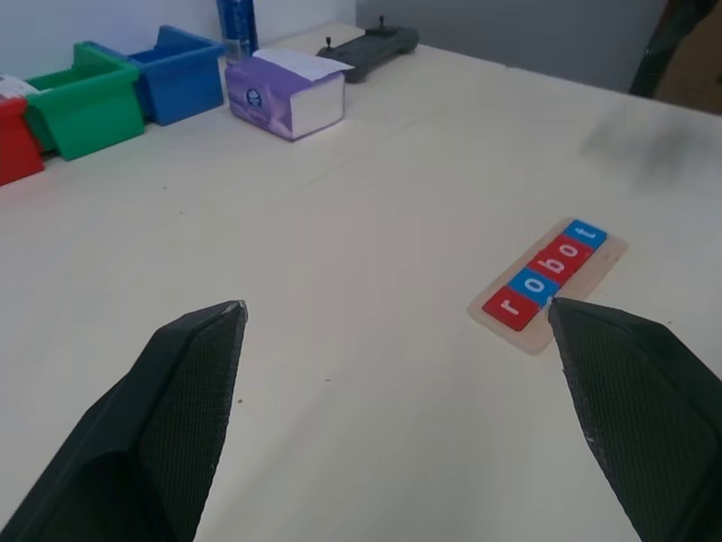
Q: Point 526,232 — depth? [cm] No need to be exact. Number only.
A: 44
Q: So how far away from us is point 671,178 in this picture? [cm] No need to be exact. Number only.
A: 52
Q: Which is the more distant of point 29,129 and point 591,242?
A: point 29,129
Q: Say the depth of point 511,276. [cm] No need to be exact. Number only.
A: 39
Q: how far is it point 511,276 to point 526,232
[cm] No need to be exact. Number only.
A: 7
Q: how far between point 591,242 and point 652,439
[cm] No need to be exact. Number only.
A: 40
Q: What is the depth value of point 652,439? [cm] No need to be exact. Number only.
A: 7
